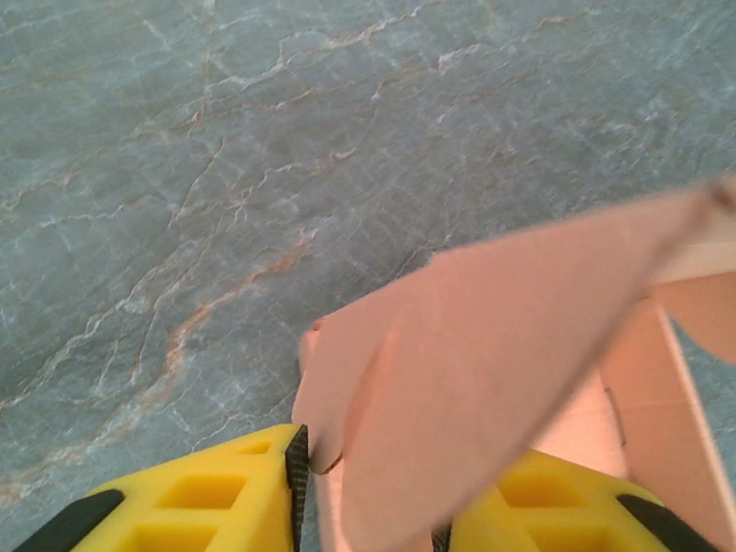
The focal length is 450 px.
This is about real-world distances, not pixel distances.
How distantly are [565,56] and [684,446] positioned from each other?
0.236 metres

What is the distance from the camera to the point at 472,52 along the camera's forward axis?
0.275 metres

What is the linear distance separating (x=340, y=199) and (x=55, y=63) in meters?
0.157

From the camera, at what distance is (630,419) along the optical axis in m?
0.200

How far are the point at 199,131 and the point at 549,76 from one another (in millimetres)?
212

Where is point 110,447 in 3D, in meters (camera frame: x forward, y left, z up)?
(0.176, 0.099, -0.067)

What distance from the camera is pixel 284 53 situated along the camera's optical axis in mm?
250

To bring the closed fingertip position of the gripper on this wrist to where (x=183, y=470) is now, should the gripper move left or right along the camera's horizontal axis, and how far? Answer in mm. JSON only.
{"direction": "left", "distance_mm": 29}

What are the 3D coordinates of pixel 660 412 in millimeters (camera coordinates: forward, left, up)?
(187, -125, -57)

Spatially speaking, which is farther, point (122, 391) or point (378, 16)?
point (378, 16)

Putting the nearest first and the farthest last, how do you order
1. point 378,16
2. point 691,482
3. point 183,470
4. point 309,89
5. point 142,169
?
point 183,470 < point 691,482 < point 142,169 < point 309,89 < point 378,16

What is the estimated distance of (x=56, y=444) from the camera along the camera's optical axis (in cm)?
17.3

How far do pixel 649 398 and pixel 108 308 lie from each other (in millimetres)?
234

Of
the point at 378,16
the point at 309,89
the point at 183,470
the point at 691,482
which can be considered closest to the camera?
the point at 183,470

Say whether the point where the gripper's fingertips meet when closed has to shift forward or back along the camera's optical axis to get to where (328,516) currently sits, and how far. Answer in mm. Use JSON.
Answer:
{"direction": "forward", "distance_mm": 87}

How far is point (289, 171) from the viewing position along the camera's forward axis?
22.7cm

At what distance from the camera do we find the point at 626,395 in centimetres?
20.2

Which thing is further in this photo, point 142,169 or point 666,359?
point 142,169

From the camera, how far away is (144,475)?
6.8 cm

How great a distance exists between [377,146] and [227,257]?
0.098 metres

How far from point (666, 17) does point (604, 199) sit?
6.69 inches

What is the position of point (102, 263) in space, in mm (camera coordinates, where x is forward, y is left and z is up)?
(197, 114, 6)

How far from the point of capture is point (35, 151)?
208 mm

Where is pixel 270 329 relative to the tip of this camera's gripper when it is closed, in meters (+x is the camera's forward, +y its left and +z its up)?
(0.108, 0.042, 0.011)

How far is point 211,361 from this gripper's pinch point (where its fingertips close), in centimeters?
11.9

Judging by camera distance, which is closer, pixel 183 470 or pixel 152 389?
pixel 183 470

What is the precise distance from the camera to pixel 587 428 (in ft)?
0.678
